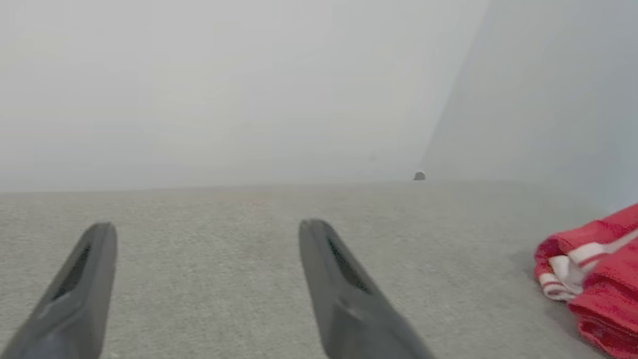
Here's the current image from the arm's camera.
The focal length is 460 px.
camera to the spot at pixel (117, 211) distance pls 31.6 cm
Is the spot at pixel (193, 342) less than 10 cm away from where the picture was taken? Nope
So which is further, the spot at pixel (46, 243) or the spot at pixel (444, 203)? The spot at pixel (444, 203)
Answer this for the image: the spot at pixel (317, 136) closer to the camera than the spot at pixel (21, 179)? Nope
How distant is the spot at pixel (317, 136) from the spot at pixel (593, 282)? 36.9 cm
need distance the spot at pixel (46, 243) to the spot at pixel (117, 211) 6.3 cm
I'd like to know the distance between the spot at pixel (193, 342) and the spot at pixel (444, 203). 33.0 cm
